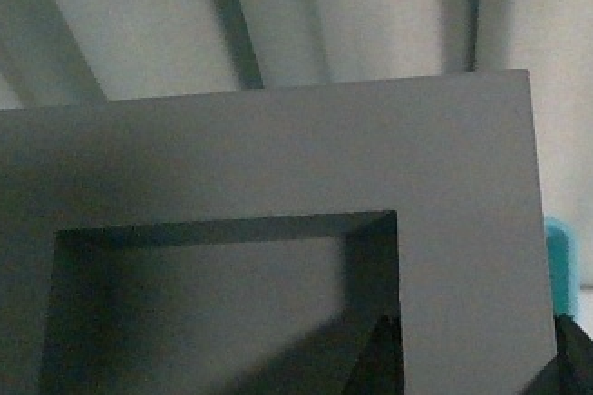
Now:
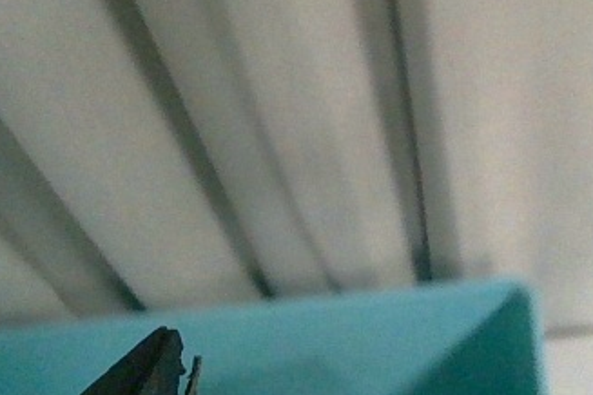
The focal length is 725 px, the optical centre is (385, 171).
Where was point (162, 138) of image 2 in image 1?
[219, 35]
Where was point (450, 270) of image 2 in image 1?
hidden
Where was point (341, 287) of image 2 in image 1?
hidden
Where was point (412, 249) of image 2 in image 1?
hidden
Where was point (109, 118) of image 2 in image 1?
[169, 7]
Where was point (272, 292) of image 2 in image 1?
hidden
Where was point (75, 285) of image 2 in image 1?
hidden
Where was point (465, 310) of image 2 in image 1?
hidden
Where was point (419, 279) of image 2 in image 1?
hidden
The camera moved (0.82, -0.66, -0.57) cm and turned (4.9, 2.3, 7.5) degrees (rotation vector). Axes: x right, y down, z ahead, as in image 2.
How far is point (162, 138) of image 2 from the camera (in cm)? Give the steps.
Same point in image 1: (219, 35)
Lens distortion: small
Corrected for the turn = (219, 35) rotated by (-4.9, -2.3, -7.5) degrees = (178, 122)
Shift in x = 178 − 162 = 16 px
Pixels from centre = 178 − 385 = -207 px
Depth = (focal length × move right − pixels from centre × move ahead) ÷ shift = (725 × 0.82 − (-207) × (-0.57)) ÷ 16 = (594.5 − 117.99) ÷ 16 = 476.51 ÷ 16 = 29.8 cm
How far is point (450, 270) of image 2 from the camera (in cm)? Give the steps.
Same point in image 1: hidden, so can't triangulate
Depth ≈ 35.9 cm
